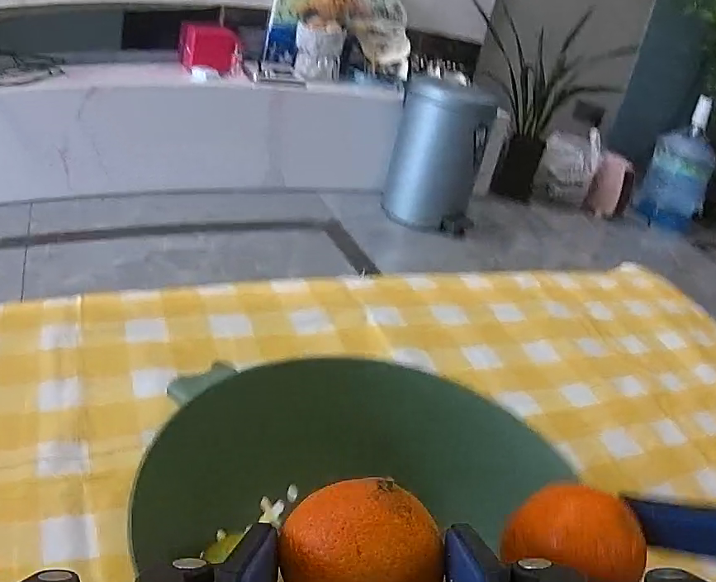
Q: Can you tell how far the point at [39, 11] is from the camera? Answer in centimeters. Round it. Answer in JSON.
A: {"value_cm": 142}
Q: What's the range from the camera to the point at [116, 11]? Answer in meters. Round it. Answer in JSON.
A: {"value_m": 1.53}
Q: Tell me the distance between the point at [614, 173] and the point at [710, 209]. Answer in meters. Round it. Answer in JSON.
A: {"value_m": 0.79}
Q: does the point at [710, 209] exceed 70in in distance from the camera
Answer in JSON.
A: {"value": true}
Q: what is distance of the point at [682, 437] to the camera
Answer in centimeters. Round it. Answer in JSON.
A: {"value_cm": 44}
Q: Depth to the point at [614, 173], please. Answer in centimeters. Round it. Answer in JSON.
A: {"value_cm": 213}
